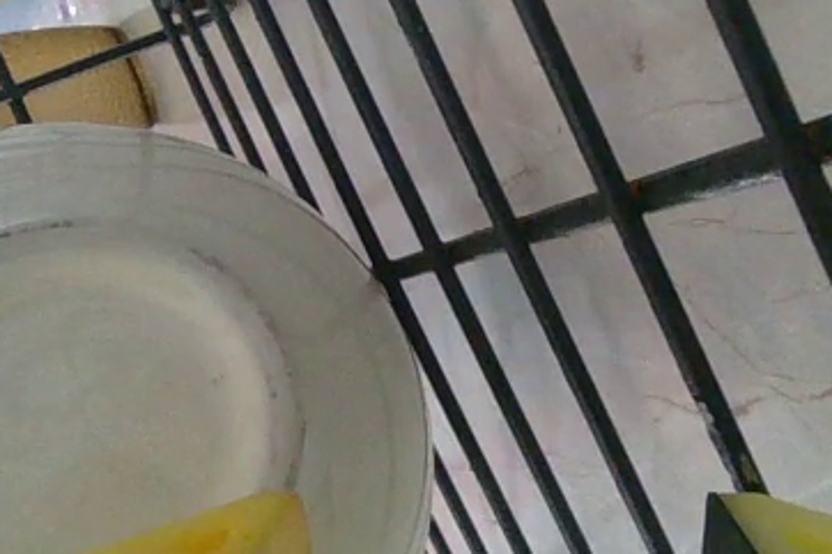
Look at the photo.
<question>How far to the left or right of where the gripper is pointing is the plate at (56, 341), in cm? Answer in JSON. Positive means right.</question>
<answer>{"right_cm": -5.7}</answer>
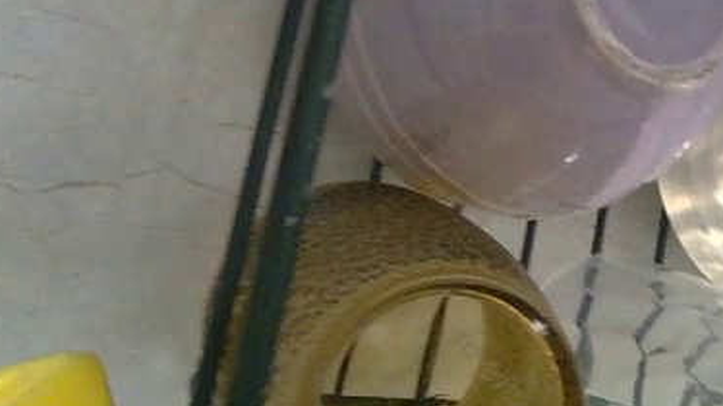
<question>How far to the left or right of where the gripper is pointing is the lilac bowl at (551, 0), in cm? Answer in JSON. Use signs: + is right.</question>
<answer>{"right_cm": 1.6}</answer>
